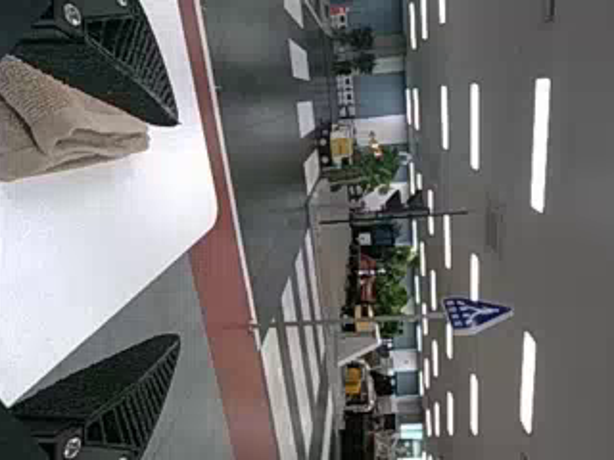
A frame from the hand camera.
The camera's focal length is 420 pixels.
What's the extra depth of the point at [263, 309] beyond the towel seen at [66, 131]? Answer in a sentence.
The point at [263, 309] is farther by 11.6 feet.
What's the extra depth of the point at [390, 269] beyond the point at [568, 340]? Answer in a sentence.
The point at [390, 269] is farther by 33.5 feet.
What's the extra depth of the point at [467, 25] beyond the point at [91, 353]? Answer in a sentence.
The point at [467, 25] is farther by 15.1 feet.
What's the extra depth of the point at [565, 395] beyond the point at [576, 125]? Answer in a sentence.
The point at [565, 395] is farther by 1.9 feet.
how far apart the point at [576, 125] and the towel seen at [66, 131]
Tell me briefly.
Straight line: 12.1 feet.
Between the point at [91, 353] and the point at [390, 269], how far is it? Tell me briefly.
roughly 41.6 feet
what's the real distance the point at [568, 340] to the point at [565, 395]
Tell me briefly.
Estimated: 1.9 feet.
